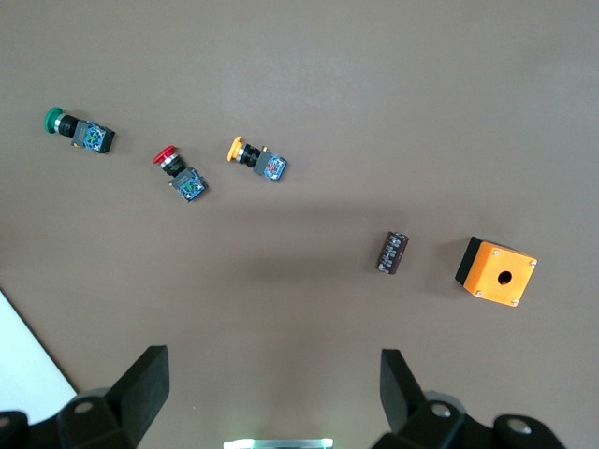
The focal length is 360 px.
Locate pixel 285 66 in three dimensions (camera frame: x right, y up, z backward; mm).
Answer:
(-22, 221, -501)

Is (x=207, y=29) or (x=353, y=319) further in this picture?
(x=353, y=319)

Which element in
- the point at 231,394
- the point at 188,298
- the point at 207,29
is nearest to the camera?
the point at 207,29

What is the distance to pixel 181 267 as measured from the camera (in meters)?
0.564

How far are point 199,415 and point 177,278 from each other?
0.257 metres

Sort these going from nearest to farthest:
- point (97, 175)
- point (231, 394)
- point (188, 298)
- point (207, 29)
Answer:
point (207, 29) → point (97, 175) → point (188, 298) → point (231, 394)

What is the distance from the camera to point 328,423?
639 millimetres

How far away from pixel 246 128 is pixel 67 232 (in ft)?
1.035

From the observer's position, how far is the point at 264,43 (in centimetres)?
49.4

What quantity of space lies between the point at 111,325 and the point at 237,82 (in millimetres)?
429

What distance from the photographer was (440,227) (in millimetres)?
561

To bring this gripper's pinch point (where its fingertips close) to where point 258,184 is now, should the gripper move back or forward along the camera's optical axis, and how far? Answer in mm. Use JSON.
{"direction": "forward", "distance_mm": 374}

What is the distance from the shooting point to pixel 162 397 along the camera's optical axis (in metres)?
0.143

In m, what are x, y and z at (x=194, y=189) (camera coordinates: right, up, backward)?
(-0.152, 0.052, -0.512)

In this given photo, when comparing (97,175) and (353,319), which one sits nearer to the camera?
(97,175)

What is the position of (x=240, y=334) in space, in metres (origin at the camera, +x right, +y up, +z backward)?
(-0.101, -0.178, -0.593)

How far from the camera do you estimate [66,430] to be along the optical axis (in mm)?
98

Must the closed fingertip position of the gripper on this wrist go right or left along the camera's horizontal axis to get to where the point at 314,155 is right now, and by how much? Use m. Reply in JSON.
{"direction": "right", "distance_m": 0.030}

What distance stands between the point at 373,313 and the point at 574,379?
386 mm

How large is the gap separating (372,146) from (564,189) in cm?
30.9

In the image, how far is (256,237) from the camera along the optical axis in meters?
0.556

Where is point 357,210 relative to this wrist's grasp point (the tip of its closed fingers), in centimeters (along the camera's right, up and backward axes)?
(9.6, 8.3, -38.8)

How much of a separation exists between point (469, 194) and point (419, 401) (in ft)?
1.638

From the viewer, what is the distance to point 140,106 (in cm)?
50.8

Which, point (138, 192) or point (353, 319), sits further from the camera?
point (353, 319)

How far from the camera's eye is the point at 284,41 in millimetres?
494

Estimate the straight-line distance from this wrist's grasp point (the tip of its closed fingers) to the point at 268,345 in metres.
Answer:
0.460
